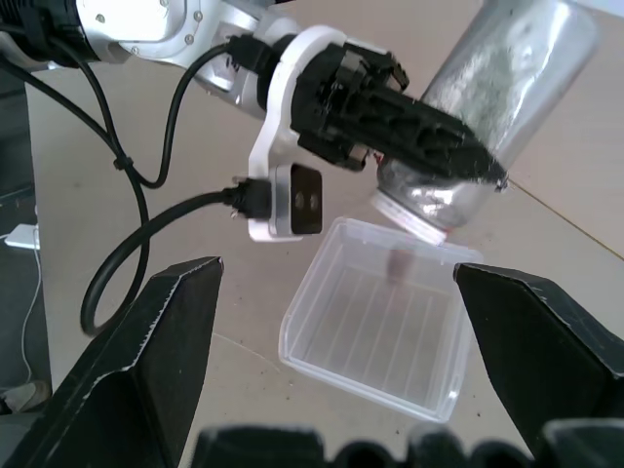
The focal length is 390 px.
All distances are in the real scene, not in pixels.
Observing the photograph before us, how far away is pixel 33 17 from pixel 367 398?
0.282m

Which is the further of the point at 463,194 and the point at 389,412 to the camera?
the point at 389,412

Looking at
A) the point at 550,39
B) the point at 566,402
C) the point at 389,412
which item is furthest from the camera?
the point at 389,412

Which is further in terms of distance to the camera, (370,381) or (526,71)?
(370,381)

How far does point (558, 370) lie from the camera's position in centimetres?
6.6

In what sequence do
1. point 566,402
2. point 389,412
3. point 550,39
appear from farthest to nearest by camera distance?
point 389,412 → point 550,39 → point 566,402

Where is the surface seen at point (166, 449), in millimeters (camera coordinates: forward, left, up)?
(65, 24, -37)

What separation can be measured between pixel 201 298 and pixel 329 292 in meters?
0.208

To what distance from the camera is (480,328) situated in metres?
0.092

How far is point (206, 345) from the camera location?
90mm

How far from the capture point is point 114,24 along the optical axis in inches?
7.72

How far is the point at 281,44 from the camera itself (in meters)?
0.193

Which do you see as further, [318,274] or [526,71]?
[318,274]

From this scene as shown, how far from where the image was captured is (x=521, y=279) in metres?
0.077

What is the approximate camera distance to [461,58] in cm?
17.1

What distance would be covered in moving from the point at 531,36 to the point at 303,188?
0.370 feet

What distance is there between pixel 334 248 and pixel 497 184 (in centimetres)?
12.8

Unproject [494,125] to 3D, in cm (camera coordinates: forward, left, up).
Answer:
(16.5, -8.1, 4.6)

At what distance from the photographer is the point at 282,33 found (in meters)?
0.197

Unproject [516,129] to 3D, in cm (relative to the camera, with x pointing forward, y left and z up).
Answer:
(16.4, -9.0, 4.4)

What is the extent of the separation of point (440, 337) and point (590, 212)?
18.6 cm

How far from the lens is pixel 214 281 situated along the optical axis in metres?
0.100

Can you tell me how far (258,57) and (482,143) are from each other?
0.365ft
